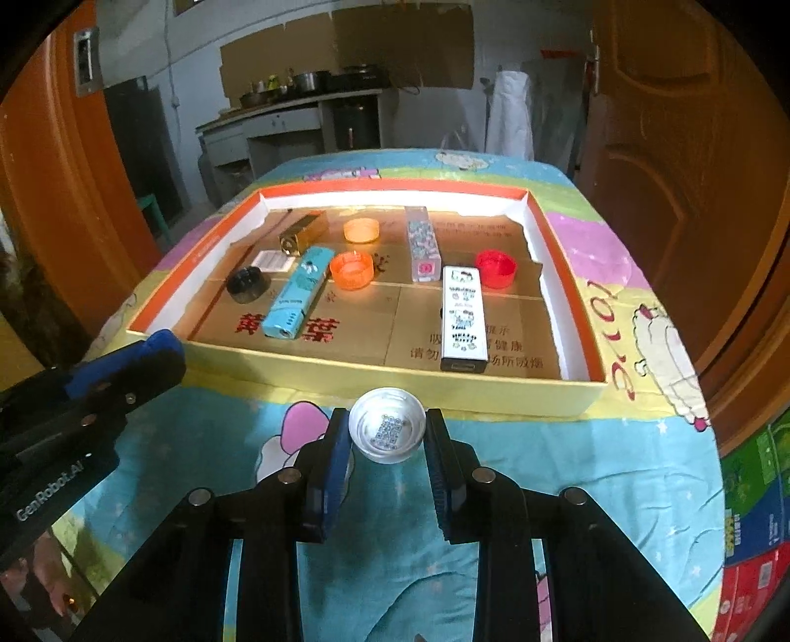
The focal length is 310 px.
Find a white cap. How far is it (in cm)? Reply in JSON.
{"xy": [388, 431], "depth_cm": 11.4}
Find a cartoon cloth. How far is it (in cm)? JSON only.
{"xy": [568, 445], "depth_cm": 12.7}
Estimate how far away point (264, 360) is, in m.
0.14
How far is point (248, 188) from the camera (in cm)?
42.0
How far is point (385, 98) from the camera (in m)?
1.25
